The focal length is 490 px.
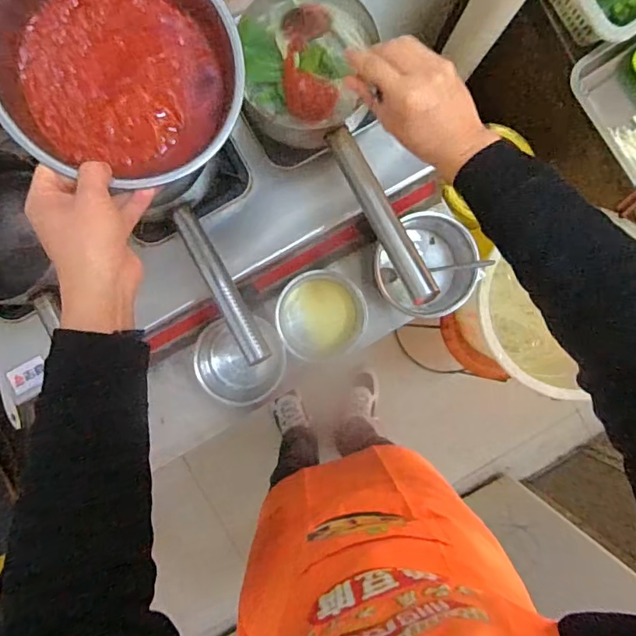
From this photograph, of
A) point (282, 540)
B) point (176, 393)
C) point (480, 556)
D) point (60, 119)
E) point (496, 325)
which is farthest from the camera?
point (496, 325)

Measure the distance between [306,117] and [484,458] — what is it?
134.3 cm

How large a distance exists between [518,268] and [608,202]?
21.97 inches

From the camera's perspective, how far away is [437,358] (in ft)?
5.17

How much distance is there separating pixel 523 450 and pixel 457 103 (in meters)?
1.42

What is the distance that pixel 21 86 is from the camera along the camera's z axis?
42.4cm

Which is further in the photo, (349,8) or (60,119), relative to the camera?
(349,8)

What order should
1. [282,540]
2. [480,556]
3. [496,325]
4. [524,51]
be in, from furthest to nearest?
[496,325], [524,51], [282,540], [480,556]

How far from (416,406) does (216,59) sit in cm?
130.8

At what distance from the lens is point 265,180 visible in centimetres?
67.9

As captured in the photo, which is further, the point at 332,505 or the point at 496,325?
the point at 496,325

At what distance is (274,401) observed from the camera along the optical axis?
1552 millimetres

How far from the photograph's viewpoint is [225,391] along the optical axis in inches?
29.82

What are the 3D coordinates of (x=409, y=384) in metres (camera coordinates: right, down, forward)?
(0.295, 0.212, 1.570)

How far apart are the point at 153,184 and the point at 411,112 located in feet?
0.75

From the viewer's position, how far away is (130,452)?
0.39m

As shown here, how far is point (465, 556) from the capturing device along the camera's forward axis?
546 mm

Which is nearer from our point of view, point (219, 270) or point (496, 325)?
point (219, 270)

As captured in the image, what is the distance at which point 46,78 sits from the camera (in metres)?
0.43

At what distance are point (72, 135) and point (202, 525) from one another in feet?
4.40

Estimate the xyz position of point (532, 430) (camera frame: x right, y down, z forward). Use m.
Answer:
(0.693, 0.364, 1.578)

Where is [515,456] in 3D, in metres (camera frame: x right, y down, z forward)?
(0.642, 0.449, 1.589)

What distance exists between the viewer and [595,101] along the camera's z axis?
0.79 metres
